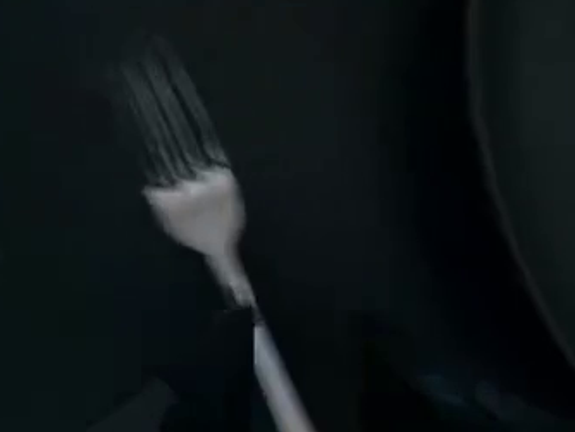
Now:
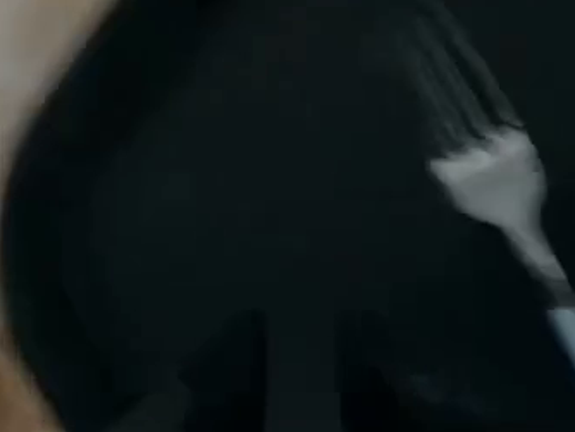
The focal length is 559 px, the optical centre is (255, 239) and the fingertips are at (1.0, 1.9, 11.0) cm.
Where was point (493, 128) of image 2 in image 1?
[204, 165]
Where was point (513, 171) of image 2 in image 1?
[218, 203]
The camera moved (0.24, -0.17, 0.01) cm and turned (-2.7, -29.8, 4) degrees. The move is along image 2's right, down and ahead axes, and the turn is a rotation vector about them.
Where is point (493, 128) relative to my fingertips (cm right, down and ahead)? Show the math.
In image 1: (204, 165)
Lens distortion: small, but the parallax is too slight for a reliable depth
Depth ≈ 14.7 cm
Right of the camera = (x - centre x) × depth / focal length = (493 - 255) × 14.7 / 559 = 6.3 cm
Down from the camera = (y - centre y) × depth / focal length = (128 - 239) × 14.7 / 559 = -2.9 cm
Offset = (right, down, depth) - fingertips = (6.3, -2.9, 14.7) - (1.0, 1.9, 11.0) = (5.3, -4.8, 3.7) cm
Would closing now pinch that exact spot? no
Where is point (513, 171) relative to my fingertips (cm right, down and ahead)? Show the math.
In image 1: (218, 203)
Lens distortion: small, but the parallax is too slight for a reliable depth
Depth ≈ 14.4 cm
Right of the camera = (x - centre x) × depth / focal length = (513 - 255) × 14.4 / 559 = 6.6 cm
Down from the camera = (y - centre y) × depth / focal length = (171 - 239) × 14.4 / 559 = -1.8 cm
Offset = (right, down, depth) - fingertips = (6.6, -1.8, 14.4) - (1.0, 1.9, 11.0) = (5.6, -3.7, 3.4) cm
Would closing now pinch that exact spot? no
